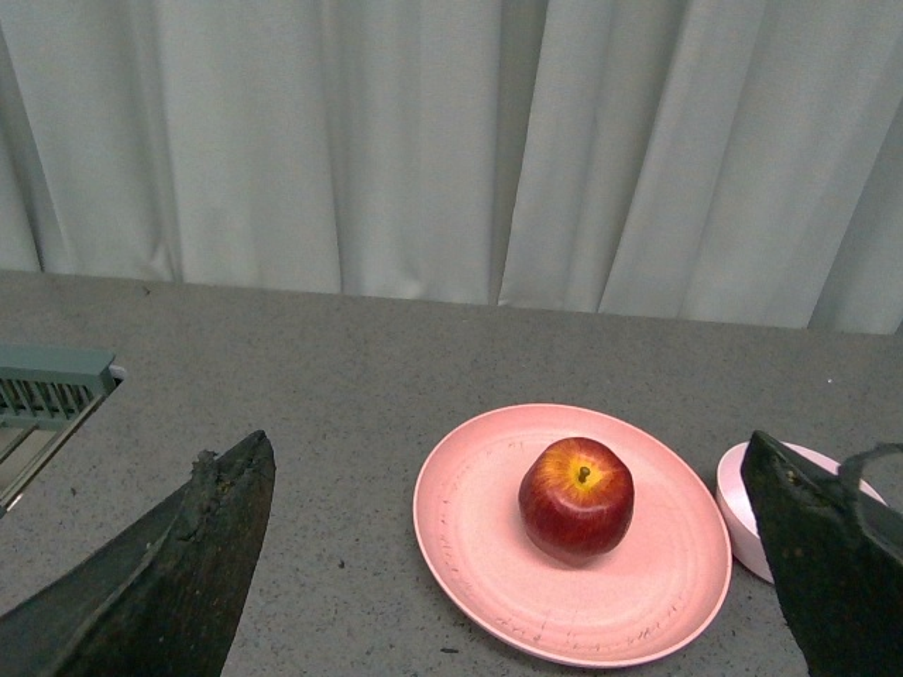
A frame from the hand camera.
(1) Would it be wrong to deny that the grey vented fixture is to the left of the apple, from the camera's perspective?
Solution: Yes.
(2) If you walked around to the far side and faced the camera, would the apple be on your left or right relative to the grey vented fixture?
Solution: Left.
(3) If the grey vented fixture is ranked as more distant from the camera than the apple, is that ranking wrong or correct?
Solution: Correct.
